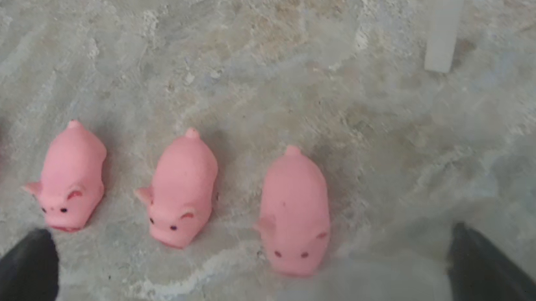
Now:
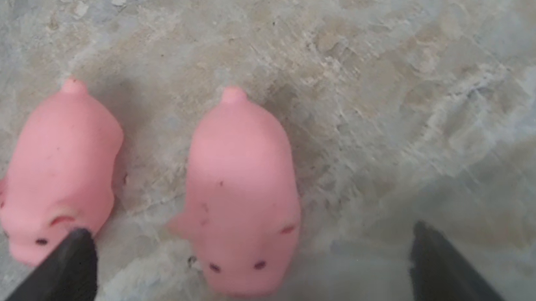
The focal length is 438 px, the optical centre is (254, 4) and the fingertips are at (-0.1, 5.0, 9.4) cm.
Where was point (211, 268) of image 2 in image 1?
[275, 254]
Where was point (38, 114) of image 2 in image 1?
[171, 147]
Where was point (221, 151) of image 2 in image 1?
[284, 183]
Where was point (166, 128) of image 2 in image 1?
[245, 166]
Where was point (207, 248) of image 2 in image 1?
[274, 242]
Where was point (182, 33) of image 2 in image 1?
[258, 102]
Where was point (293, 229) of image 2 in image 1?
[325, 237]
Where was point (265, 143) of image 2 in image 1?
[312, 181]
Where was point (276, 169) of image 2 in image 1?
[318, 198]
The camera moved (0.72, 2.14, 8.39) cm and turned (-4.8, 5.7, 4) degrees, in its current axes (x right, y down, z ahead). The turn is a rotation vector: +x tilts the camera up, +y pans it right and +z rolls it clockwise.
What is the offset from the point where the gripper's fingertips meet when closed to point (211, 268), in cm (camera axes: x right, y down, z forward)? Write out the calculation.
In image 1: (275, 254)
Lens distortion: small, but non-square pixels can throw off triangulation
Depth by eye ~ 11.1 cm
Right of the camera ~ -1.1 cm
Down from the camera ~ 6.3 cm
From the fingertips = (right, down, depth) - fingertips = (-1.1, 6.3, 11.1) - (-0.1, 5.0, 9.4) = (-1.0, 1.3, 1.7) cm
Between the fingers? no
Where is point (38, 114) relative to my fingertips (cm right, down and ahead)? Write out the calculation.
In image 1: (171, 147)
Lens distortion: small
Without the rotation = (171, 147) rotated by (4.8, -5.7, -4) degrees = (136, 117)
Parallax in x = 136 - 38 = 98 px
Pixels from centre = 136 - 254 = -118 px
Depth = (focal length * move right - pixels from centre * move ahead) / parallax = (438 * 0.72 - (-118) * 8.39) / 98 = (315.36 - (-990.02)) / 98 = 1305.38 / 98 = 13.3 cm
Right of the camera ~ -6.5 cm
Down from the camera ~ 3.1 cm
From the fingertips = (right, down, depth) - fingertips = (-6.5, 3.1, 13.3) - (-0.1, 5.0, 9.4) = (-6.4, -1.9, 3.9) cm
Between the fingers? no
